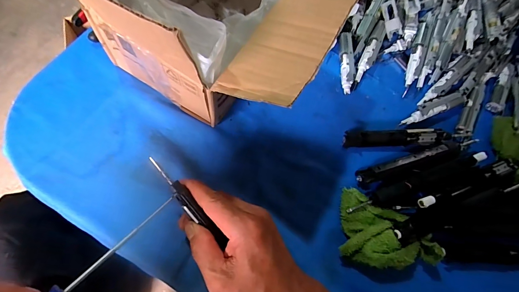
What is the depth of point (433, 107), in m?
0.373
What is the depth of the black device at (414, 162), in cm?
34.8
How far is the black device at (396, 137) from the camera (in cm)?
35.9
